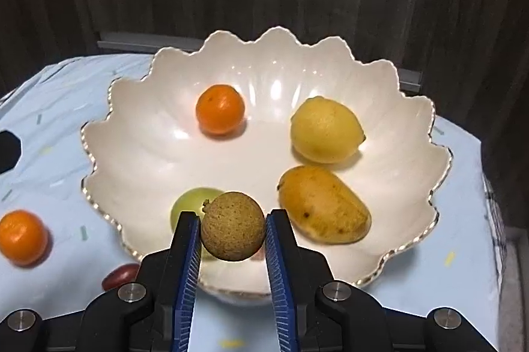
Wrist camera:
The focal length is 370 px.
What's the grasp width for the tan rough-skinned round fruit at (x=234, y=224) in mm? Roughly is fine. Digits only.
20
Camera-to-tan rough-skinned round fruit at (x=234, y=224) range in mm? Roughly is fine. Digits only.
112
